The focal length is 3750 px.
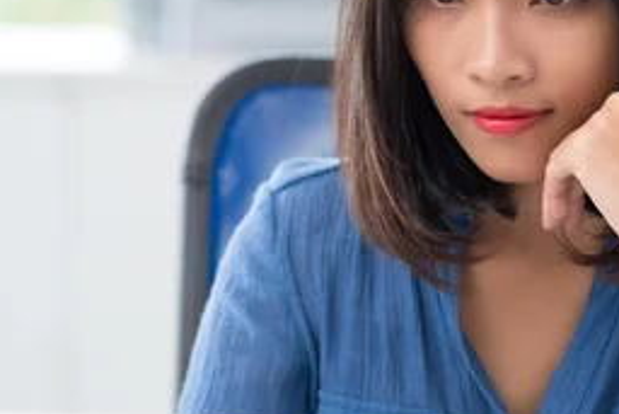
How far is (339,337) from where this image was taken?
268 centimetres

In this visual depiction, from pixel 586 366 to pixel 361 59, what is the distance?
27 cm

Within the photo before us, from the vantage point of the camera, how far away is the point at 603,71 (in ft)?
8.37

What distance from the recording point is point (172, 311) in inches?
250

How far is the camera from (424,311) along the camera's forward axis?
2676 mm

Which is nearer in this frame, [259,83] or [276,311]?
[276,311]

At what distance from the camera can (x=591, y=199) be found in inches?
103

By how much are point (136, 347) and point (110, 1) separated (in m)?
1.16

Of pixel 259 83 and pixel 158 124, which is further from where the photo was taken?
pixel 158 124

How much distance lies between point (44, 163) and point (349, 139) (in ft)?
12.0

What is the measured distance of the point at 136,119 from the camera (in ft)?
20.8

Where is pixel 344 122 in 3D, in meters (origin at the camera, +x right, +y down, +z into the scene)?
(0.03, -0.06, 2.71)

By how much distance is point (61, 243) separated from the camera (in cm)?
633

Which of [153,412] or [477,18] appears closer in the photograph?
[477,18]

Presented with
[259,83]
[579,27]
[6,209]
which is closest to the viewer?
[579,27]

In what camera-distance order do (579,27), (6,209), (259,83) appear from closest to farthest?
(579,27) < (259,83) < (6,209)

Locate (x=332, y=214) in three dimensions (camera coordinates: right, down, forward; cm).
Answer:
(2, 1, 276)

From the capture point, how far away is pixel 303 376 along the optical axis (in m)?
2.68

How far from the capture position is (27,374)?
632 cm

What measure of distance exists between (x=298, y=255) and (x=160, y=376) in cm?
370

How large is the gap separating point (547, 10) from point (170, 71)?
152 inches

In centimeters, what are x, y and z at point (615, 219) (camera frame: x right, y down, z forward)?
(20, 1, 244)

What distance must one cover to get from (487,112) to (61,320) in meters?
3.84
